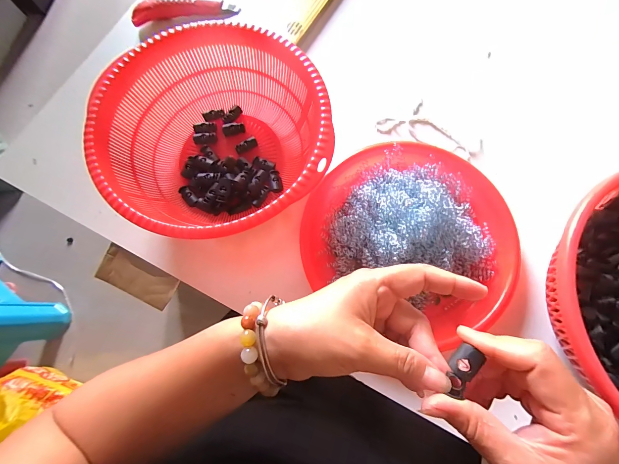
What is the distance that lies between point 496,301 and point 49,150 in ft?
1.951

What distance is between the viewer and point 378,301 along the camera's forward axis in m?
0.194

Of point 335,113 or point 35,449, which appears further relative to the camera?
point 335,113

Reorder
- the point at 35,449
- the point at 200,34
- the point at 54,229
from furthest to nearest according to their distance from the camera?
1. the point at 54,229
2. the point at 200,34
3. the point at 35,449

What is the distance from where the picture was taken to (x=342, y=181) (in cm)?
35.2

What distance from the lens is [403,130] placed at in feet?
1.243

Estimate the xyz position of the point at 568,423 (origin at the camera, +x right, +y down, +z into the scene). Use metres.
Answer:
(0.129, 0.096, 0.147)

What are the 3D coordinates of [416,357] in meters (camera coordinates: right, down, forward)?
(0.066, 0.077, 0.181)

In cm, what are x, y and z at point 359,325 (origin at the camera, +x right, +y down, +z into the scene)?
(3.1, 5.8, 18.2)

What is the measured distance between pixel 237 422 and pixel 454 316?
0.237m

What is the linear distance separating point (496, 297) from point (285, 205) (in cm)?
23.7

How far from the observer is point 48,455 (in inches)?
7.21

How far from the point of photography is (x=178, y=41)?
0.326 meters

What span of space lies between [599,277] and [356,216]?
22.1 centimetres

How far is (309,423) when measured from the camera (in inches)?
11.99

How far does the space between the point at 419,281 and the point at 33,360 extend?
3.242 feet

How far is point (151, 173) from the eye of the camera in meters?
0.347

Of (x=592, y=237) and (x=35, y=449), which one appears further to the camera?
(x=592, y=237)

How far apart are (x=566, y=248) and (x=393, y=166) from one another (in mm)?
183

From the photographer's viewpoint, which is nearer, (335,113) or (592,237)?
(592,237)

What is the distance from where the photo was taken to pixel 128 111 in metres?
0.326

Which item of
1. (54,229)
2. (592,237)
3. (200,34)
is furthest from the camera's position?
(54,229)

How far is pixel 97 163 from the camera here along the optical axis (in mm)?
281
